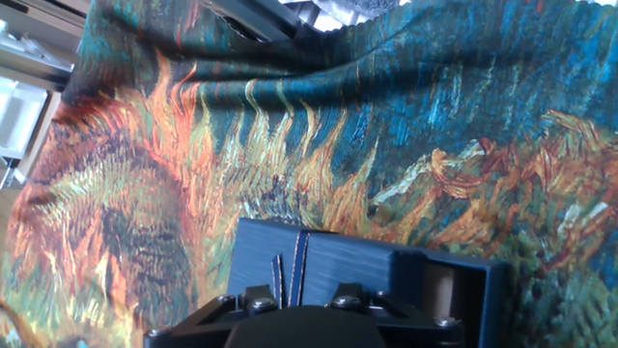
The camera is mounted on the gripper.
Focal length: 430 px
(1) Depth reading at the surface at (39, 281)? Roughly is fine.
Solution: I'd say 57 cm.
(2) Give the depth of the surface at (570, 110) relative to the camera. Roughly is fine.
Solution: Its depth is about 30 cm.
(3) What depth does the camera see the surface at (348, 96) at? Roughly is fine.
Solution: Roughly 37 cm.
(4) Work out how far the surface at (159, 69) is from the camera's viewpoint. Roughly is fine.
Solution: Approximately 50 cm.
(5) How far away does the surface at (68, 35) sit from the point where this was shot? Roughly is fine.
Solution: Around 175 cm.
(6) What's the distance from my viewpoint to the surface at (414, 116)? Roughly is fine.
Solution: Looks like 35 cm.
(7) From where this photo was taken, how far away is the surface at (403, 158)? Roughly is fine.
Solution: Maybe 35 cm.
(8) how far apart the surface at (414, 116) and the surface at (68, 35)
Roughly is fine.
Solution: Looks like 182 cm.
